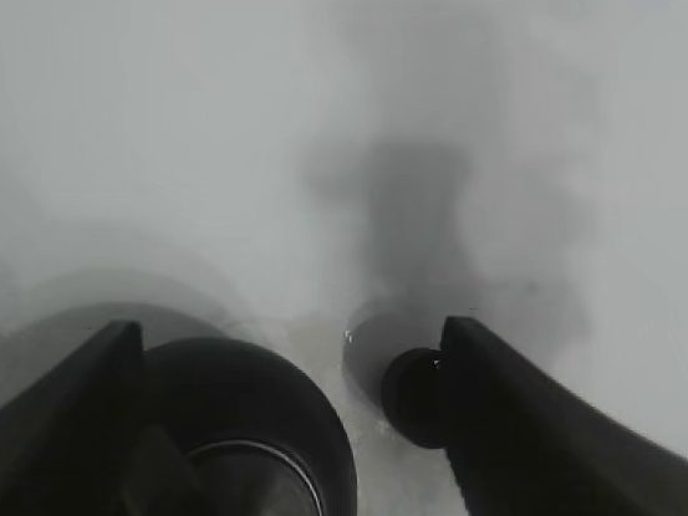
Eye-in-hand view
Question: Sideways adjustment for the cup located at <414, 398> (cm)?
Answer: Right by 8 centimeters.

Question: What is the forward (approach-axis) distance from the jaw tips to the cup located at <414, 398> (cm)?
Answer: 19 centimeters.

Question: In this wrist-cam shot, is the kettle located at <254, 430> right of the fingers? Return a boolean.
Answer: False

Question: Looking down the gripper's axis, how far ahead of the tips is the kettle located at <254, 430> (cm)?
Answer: 10 centimeters.

